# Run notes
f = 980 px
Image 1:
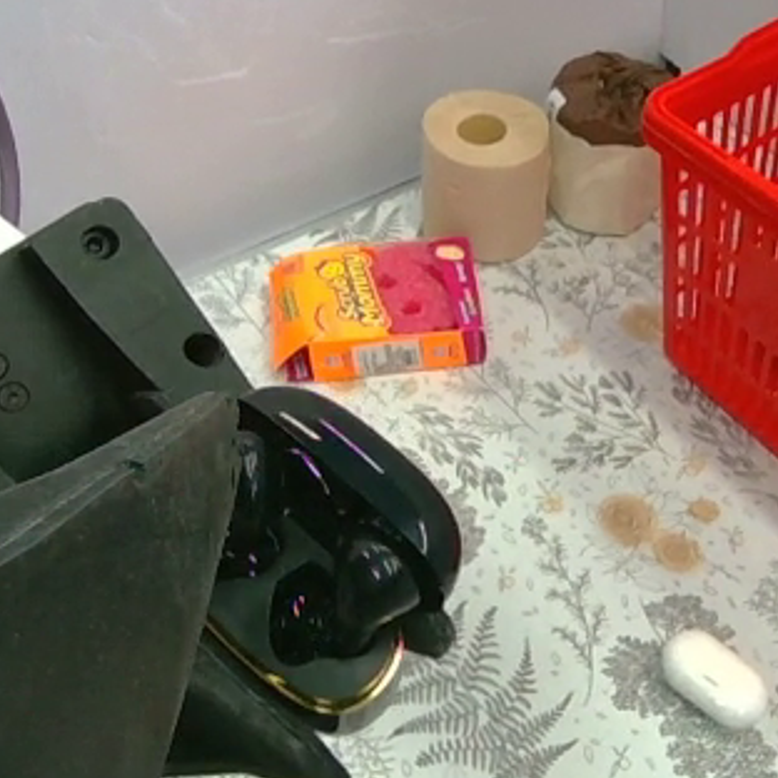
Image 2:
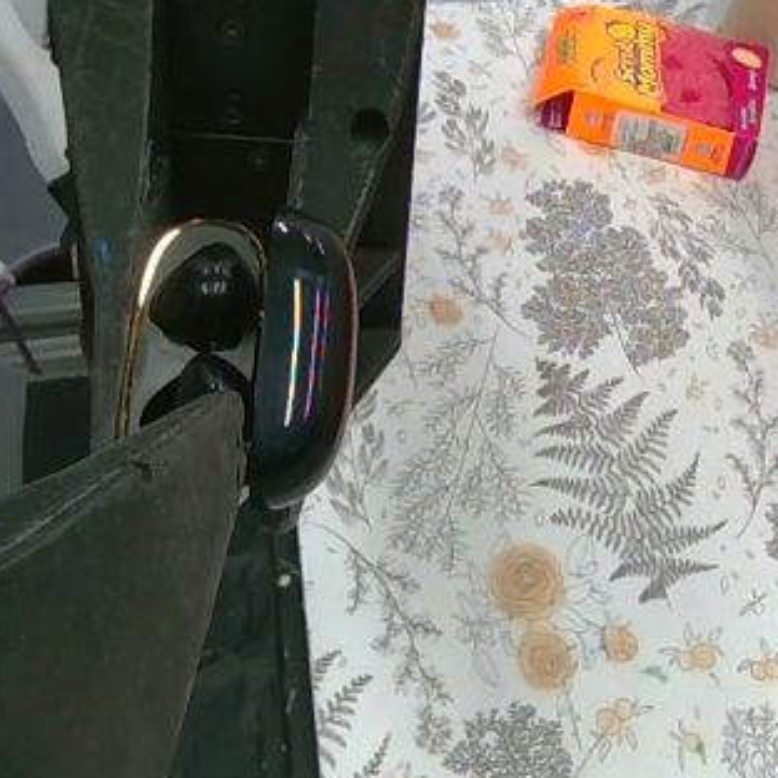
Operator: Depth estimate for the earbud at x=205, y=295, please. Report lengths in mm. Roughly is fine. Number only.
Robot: 171
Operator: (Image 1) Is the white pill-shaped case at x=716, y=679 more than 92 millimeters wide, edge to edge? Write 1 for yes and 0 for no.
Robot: 0
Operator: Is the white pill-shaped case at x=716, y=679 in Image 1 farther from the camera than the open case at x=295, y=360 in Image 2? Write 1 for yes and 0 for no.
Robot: 1
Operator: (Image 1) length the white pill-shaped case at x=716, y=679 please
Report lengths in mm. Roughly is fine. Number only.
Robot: 68
